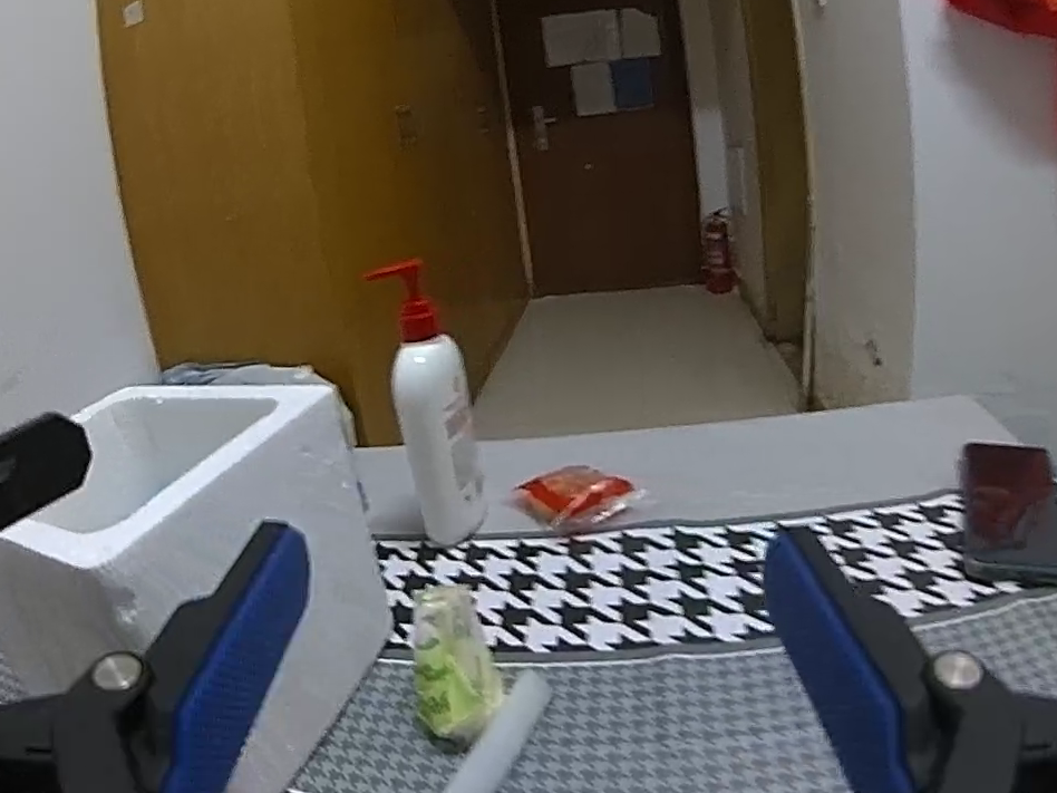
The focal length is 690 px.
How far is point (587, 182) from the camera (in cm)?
389.6
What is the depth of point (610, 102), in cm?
372.7
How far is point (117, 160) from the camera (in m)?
1.50
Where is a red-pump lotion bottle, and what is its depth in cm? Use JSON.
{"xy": [436, 437], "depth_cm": 45.2}
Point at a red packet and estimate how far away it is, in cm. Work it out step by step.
Pixel: (575, 495)
Opposite edges: (519, 504), (635, 489)
Size in pixels = √((635 − 519)² + (504 − 489)²) = 117 px
Actual size ≈ 8.8 cm
Distance = focal length × actual size ÷ size in pixels = 690 × 8.8 ÷ 117 = 51.9 cm
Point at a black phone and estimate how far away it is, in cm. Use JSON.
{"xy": [1010, 512], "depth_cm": 37.2}
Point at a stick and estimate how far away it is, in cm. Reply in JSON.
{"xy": [490, 761], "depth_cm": 27.2}
